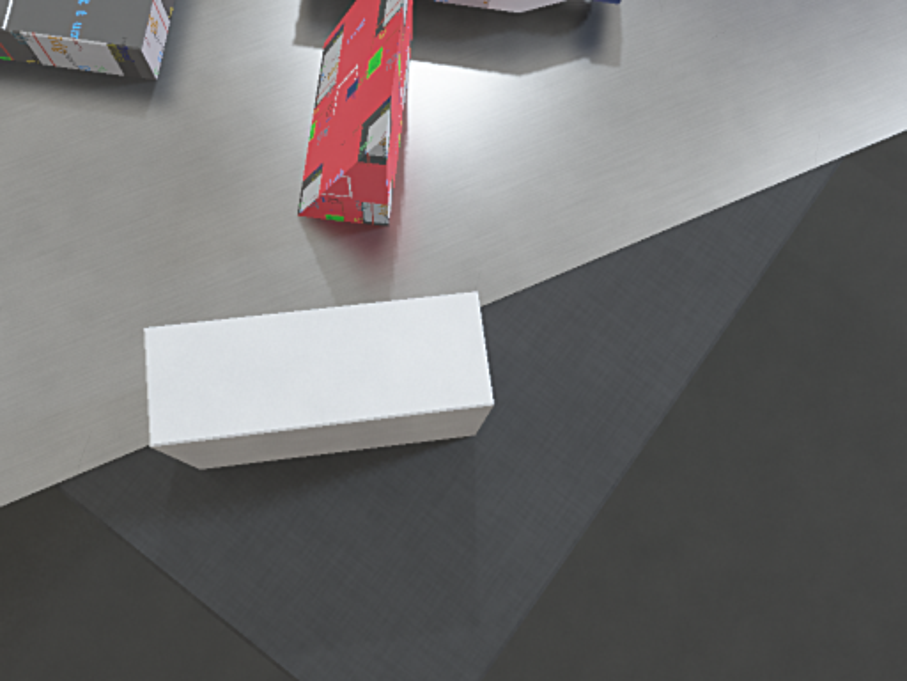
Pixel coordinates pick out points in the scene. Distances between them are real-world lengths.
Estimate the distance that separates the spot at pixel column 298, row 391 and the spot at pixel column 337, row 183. ~4 in
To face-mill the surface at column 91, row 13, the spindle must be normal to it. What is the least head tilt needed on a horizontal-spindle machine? ~90°
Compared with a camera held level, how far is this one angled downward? ~76°
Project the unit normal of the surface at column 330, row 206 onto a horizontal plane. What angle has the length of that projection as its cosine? ~0°
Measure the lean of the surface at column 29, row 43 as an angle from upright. ~1°
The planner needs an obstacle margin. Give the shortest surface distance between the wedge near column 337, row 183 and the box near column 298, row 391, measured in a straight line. ~2 in
